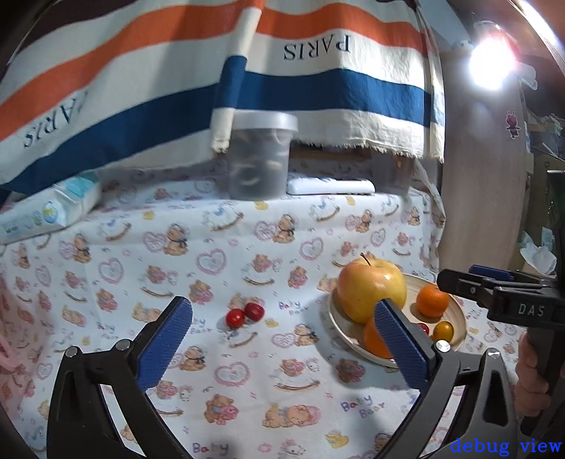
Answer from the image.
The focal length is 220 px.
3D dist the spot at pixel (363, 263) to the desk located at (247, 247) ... 14.2 cm.
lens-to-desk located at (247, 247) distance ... 25.8 cm.
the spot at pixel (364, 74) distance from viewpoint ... 23.0 cm.
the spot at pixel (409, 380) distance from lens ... 6.0 cm.
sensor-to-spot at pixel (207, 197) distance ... 28.7 cm.
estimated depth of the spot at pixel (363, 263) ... 25.1 cm.
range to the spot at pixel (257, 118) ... 21.8 cm.
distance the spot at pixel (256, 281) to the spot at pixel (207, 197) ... 13.3 cm.
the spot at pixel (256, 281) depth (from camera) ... 27.2 cm.
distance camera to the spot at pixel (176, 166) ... 27.5 cm.
